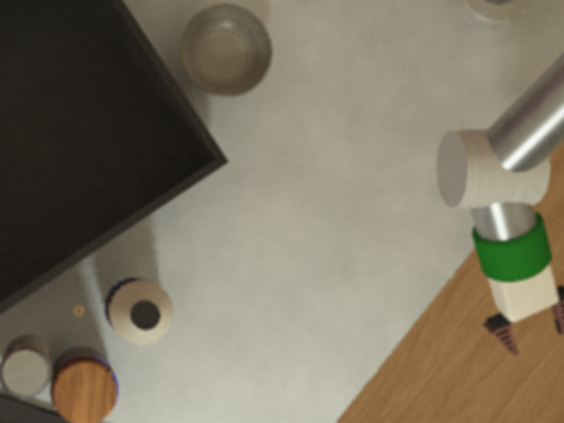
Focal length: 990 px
<question>How far back from the lens is the point at (12, 325)? Report lengths in inches.</question>
<answer>Roughly 43.5 in.</answer>
<question>So how far is the point at (12, 325) from the can located at (26, 366)? Report lengths in inches.</question>
<answer>Roughly 5.5 in.</answer>
<question>Of the can located at (26, 366) and the bowl located at (226, 49), which one is farther from the camera?</question>
<answer>The bowl.</answer>
<question>In this picture, how far from the camera is the point at (192, 364)? Report lengths in inches.</question>
<answer>Roughly 45.3 in.</answer>
<question>Of the two, the point at (437, 322) and the point at (94, 178), which is closest to the camera?</question>
<answer>The point at (94, 178).</answer>
